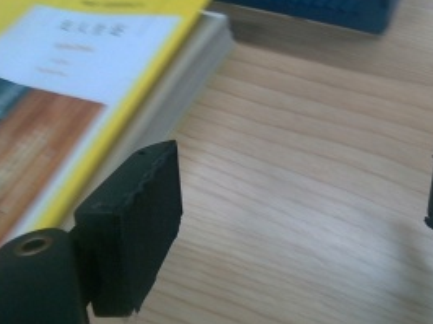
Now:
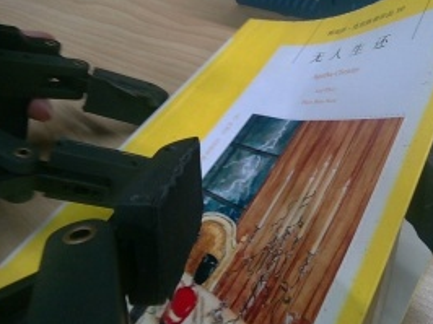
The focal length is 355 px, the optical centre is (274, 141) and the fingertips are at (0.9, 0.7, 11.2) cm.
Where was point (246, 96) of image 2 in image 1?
out of view
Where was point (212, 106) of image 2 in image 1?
out of view
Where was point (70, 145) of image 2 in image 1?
out of view
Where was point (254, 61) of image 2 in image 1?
[6, 17]
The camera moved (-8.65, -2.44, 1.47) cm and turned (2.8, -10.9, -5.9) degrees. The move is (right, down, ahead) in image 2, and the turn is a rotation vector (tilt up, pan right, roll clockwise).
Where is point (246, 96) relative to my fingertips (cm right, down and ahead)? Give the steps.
In image 1: out of view, so can't triangulate
Depth by eye ≈ 17.7 cm
Right of the camera = (x − centre x) × depth ÷ focal length = (246 − 274) × 17.7 ÷ 355 = -1.4 cm
Down from the camera = (y − centre y) × depth ÷ focal length = (96 − 141) × 17.7 ÷ 355 = -2.2 cm
From the fingertips = (right, down, depth) − fingertips = (-1.4, -2.2, 17.7) − (0.9, 0.7, 11.2) = (-2.3, -2.9, 6.5) cm
Between the fingers? no
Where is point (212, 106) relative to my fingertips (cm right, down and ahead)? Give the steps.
In image 1: out of view, so can't triangulate
Depth by eye ≈ 18.1 cm
Right of the camera = (x − centre x) × depth ÷ focal length = (212 − 274) × 18.1 ÷ 355 = -3.2 cm
Down from the camera = (y − centre y) × depth ÷ focal length = (106 − 141) × 18.1 ÷ 355 = -1.8 cm
From the fingertips = (right, down, depth) − fingertips = (-3.2, -1.8, 18.1) − (0.9, 0.7, 11.2) = (-4.1, -2.5, 6.9) cm
Between the fingers? no
